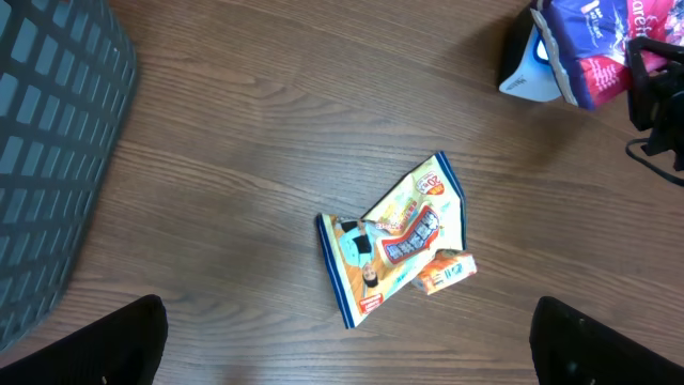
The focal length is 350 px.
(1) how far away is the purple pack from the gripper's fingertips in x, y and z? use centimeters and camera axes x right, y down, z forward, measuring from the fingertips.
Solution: (24.0, -19.6, 24.1)
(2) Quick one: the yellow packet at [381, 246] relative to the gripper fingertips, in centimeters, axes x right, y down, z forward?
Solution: (4.6, 3.0, 32.5)
